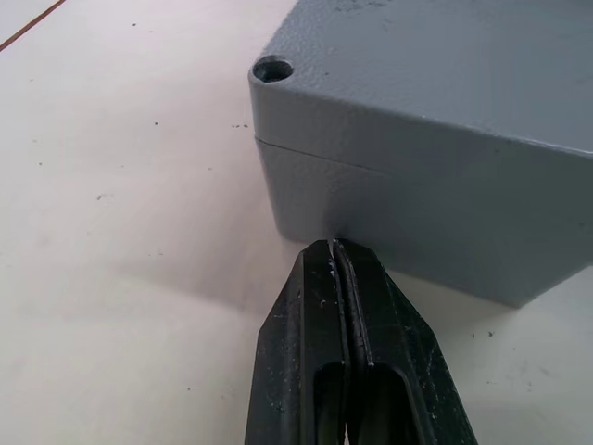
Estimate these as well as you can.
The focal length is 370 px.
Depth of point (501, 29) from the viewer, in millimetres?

71

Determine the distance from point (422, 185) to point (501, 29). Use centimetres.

3.6

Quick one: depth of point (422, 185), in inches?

2.7

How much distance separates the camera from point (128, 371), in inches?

3.6

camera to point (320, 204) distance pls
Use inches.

3.3

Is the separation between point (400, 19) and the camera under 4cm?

No.

